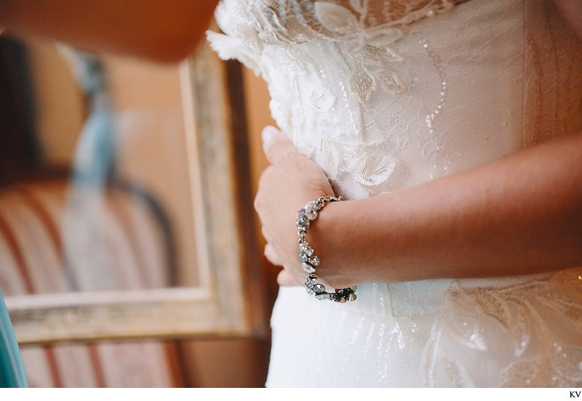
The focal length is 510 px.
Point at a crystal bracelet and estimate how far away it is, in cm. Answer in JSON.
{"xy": [313, 259], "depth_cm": 34.2}
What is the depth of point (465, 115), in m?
0.340
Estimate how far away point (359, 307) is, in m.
0.389
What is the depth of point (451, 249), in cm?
31.0
